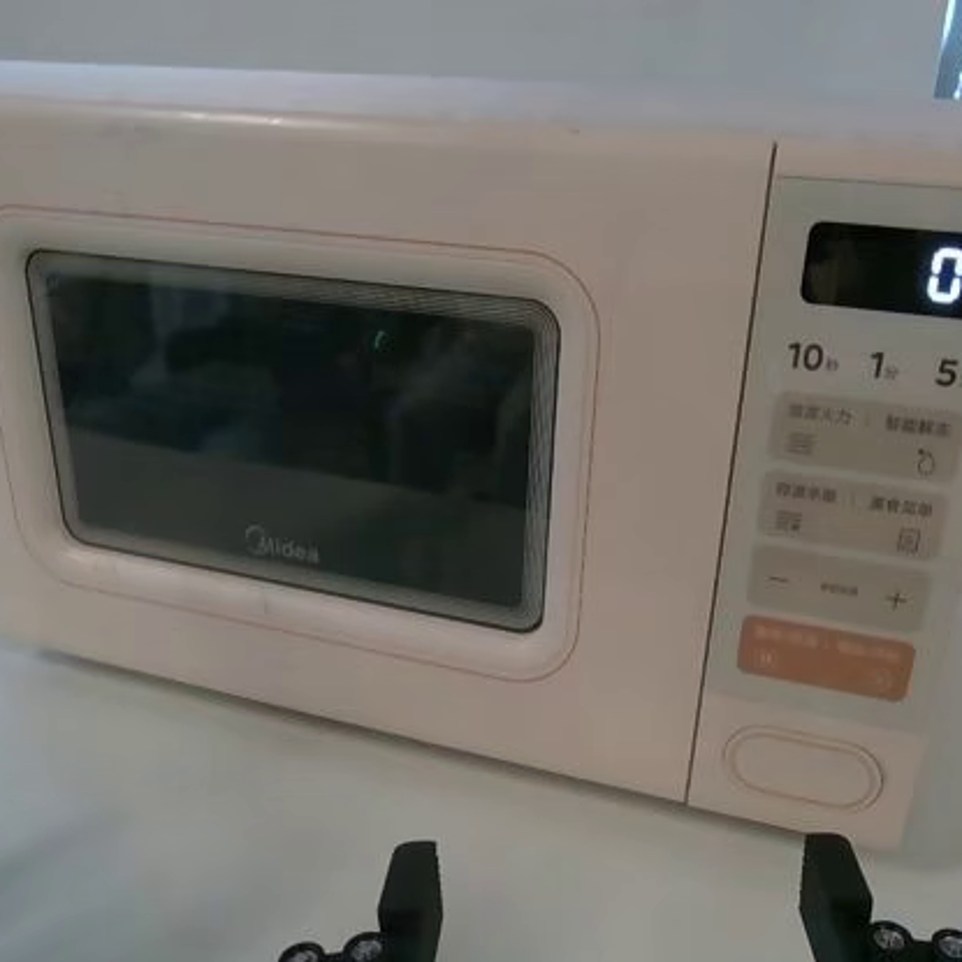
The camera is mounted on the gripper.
The longest measurement of the button is around 2.2 inches.
The picture puts the button at a depth of 13.0 inches.
